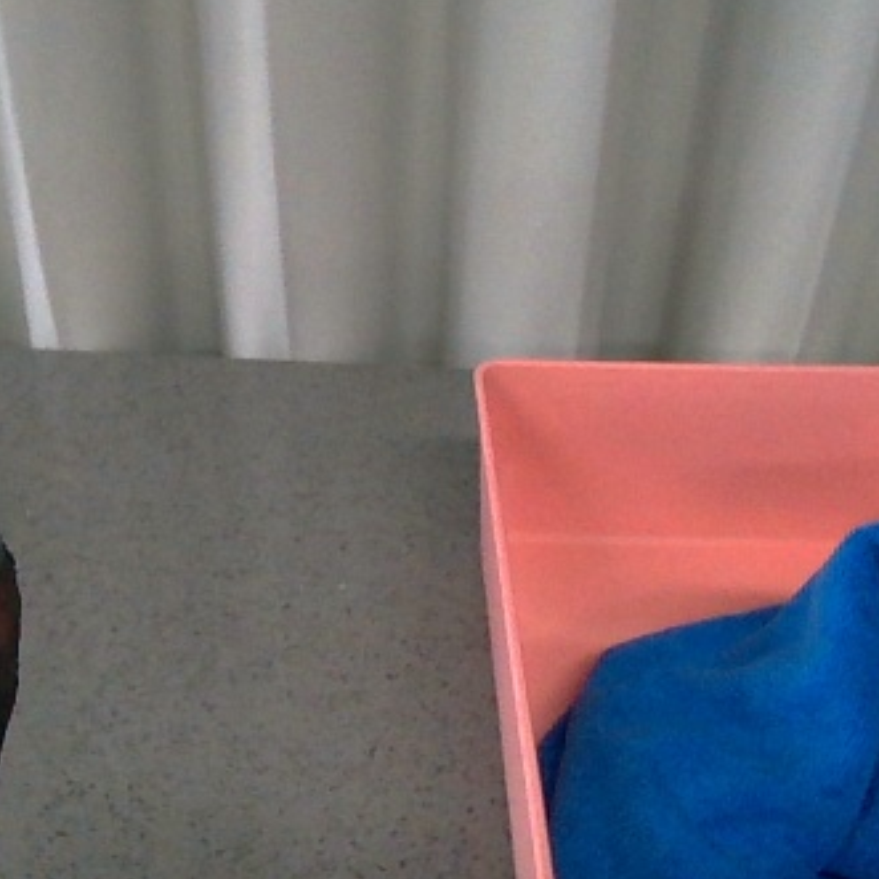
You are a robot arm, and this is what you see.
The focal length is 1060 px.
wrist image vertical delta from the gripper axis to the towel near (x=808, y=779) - 23.1 cm down
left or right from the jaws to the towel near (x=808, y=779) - right
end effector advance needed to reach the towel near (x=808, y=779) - 15.4 cm
